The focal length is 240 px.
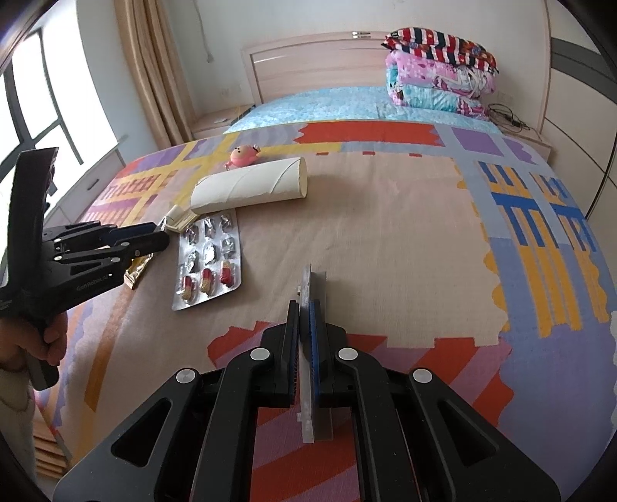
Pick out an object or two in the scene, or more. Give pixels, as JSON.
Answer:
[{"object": "flat clear strip", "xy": [314, 285]}]

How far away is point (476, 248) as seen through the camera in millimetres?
139

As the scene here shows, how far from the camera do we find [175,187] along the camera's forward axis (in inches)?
10.39

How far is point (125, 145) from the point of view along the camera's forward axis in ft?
3.76

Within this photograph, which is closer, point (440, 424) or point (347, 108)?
point (440, 424)

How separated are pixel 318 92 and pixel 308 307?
175.7 cm

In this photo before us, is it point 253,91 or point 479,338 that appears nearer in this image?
point 479,338

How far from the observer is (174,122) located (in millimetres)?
1369

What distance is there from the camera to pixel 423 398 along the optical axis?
5.4 cm

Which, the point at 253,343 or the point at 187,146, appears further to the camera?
the point at 187,146

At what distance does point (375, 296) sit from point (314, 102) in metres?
1.48

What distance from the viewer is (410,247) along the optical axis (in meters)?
0.15

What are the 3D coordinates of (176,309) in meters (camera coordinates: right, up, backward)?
(-0.096, -0.042, -0.151)

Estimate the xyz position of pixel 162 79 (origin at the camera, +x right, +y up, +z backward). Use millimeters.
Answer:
(-1057, 1264, -1137)

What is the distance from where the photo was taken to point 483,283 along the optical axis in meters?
0.12

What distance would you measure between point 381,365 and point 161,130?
1.89 metres

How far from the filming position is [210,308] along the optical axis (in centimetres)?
14.8

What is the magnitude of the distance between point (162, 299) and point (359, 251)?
15.3cm
